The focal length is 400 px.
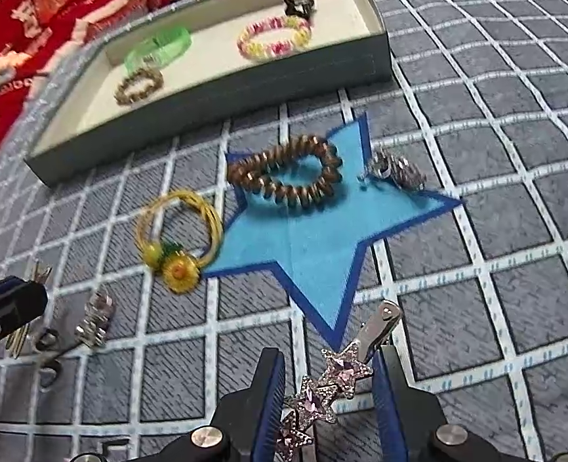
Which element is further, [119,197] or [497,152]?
[119,197]

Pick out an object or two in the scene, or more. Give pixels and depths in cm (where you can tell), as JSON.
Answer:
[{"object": "pink star hair clip", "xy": [330, 389], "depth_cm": 12.1}, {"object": "brown coil hair tie", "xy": [288, 169]}, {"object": "blue star", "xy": [317, 231], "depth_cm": 18.7}, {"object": "yellow flower hair tie", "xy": [176, 231]}]

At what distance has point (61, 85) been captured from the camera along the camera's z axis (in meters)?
0.483

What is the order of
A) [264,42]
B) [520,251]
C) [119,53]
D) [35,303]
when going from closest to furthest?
1. [520,251]
2. [35,303]
3. [264,42]
4. [119,53]

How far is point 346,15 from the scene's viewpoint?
0.323 meters

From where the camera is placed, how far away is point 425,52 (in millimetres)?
255

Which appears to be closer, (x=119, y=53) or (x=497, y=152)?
(x=497, y=152)

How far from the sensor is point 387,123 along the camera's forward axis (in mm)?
215

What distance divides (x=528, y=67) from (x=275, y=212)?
19.5cm

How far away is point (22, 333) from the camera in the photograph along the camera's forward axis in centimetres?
20.8

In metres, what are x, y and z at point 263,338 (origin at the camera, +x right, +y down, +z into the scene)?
(-0.009, 0.044, 0.163)

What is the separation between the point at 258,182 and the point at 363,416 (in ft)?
0.389

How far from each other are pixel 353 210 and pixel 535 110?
127mm

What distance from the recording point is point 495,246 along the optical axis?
6.05 inches

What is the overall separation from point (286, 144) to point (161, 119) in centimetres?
10.6

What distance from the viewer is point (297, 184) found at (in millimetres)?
195

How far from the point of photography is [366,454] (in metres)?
0.122

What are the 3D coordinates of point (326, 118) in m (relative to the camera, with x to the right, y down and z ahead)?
(0.025, -0.068, 0.237)
